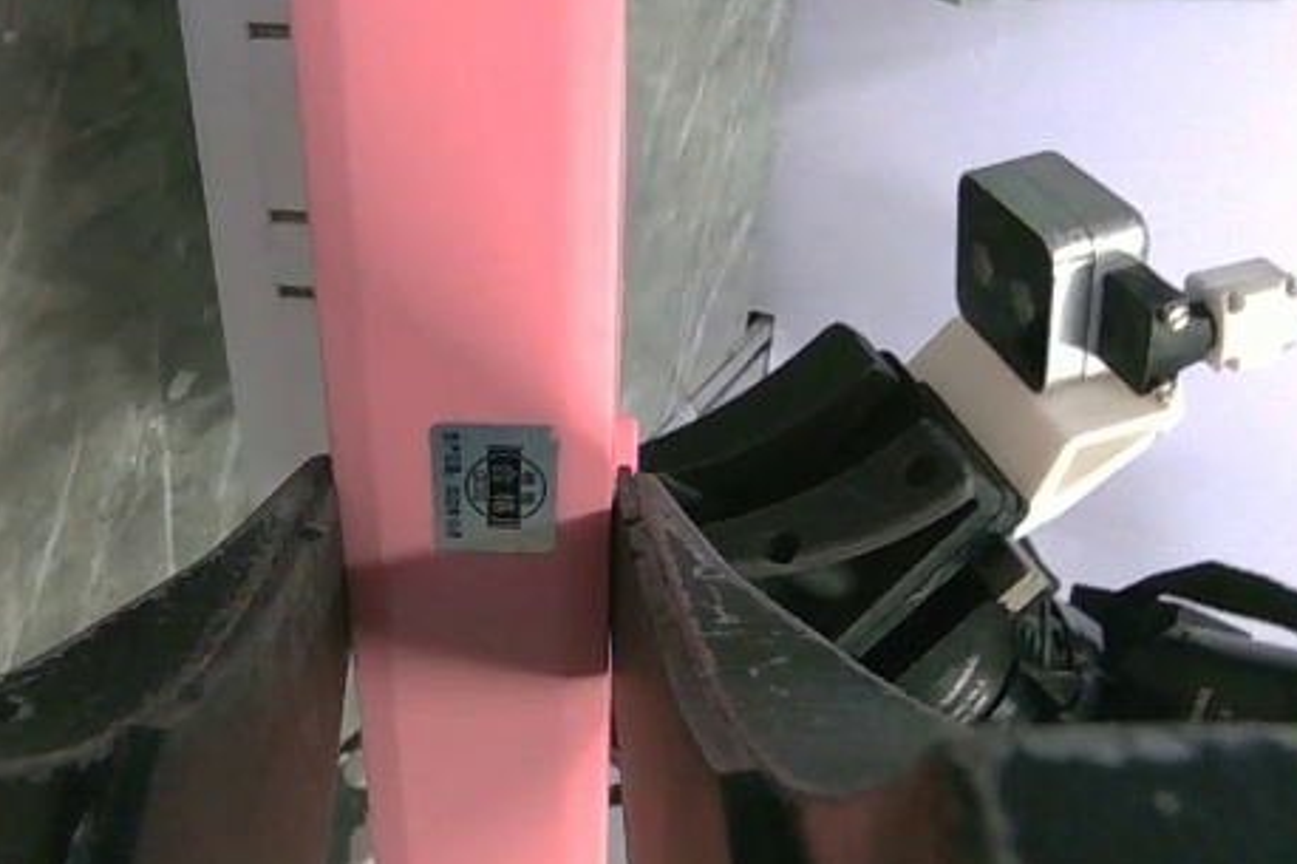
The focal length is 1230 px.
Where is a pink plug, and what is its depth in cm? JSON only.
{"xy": [454, 83], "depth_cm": 11.6}
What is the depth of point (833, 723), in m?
0.073
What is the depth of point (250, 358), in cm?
21.3
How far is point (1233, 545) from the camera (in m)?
0.708
